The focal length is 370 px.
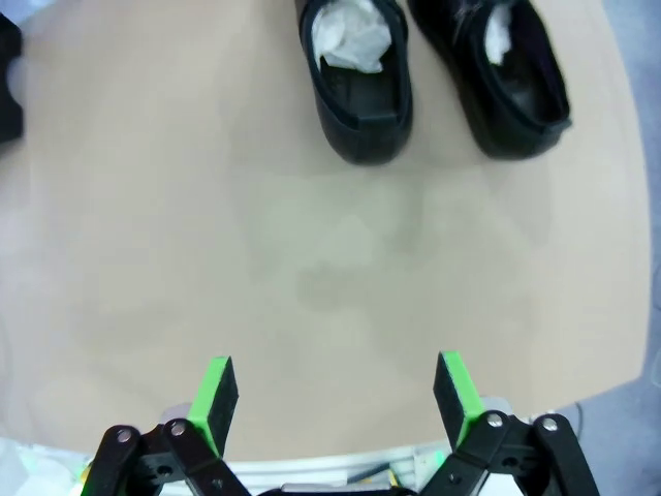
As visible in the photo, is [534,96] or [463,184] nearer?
[534,96]

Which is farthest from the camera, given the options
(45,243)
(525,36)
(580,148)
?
(45,243)

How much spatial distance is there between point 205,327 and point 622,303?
1.495 ft

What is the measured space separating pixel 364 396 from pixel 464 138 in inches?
10.39

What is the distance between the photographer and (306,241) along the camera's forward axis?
33.6 centimetres

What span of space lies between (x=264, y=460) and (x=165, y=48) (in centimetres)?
44.6

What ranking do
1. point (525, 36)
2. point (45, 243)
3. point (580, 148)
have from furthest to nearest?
1. point (45, 243)
2. point (580, 148)
3. point (525, 36)

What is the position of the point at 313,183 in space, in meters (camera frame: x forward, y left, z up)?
(0.329, 0.015, 0.064)

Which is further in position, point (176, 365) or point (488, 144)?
point (176, 365)

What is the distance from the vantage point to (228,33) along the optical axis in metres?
0.313

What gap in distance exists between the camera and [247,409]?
14.04 inches

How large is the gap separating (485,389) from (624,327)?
0.628 feet

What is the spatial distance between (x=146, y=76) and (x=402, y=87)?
25.7cm

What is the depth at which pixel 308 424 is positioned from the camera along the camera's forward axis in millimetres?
357

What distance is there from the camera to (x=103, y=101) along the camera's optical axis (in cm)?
32.2

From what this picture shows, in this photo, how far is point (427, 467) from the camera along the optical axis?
48.9 cm

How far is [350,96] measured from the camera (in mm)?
284

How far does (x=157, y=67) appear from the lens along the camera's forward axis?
31.8 centimetres

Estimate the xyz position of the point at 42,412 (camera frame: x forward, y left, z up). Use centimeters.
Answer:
(36.8, 38.9, -21.3)

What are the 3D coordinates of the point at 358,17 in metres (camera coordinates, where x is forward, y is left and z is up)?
(0.244, -0.021, 0.180)

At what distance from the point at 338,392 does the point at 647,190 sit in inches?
16.42

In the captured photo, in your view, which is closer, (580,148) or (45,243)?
(580,148)

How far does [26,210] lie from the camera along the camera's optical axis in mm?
337
